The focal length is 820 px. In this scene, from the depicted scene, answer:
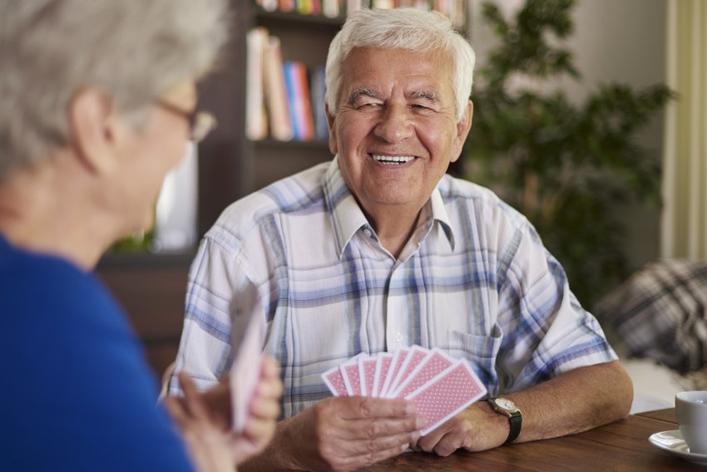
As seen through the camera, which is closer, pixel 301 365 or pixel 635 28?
pixel 301 365

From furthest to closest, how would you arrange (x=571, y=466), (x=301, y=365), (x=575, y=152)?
(x=575, y=152) → (x=301, y=365) → (x=571, y=466)

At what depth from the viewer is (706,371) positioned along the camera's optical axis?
10.0 feet

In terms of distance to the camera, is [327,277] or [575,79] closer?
[327,277]

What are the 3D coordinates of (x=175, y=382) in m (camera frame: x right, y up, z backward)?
(-0.33, -0.27, -1.49)

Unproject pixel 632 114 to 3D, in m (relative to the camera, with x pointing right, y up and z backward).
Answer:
(1.37, 0.60, -4.01)

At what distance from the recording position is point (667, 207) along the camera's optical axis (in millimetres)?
4035

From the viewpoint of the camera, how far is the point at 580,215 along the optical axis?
4.20 m

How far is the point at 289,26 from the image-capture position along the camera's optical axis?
412 centimetres

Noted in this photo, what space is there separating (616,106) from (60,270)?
3.85 meters

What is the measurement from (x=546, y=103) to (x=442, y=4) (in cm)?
80

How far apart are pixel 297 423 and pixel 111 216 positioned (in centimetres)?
76

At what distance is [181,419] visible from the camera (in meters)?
0.73

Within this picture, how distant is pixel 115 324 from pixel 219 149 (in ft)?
11.1

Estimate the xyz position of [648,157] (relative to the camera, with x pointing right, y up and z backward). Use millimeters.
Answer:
(1500, 400, -4148)

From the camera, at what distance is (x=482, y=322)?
178cm

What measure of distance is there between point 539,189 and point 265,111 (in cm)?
151

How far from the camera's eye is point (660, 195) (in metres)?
3.97

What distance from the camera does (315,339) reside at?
169cm

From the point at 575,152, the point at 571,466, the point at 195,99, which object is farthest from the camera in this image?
the point at 575,152

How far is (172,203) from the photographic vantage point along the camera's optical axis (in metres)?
4.11

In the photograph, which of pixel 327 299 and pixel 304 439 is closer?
pixel 304 439

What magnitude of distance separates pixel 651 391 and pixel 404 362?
1.81 meters
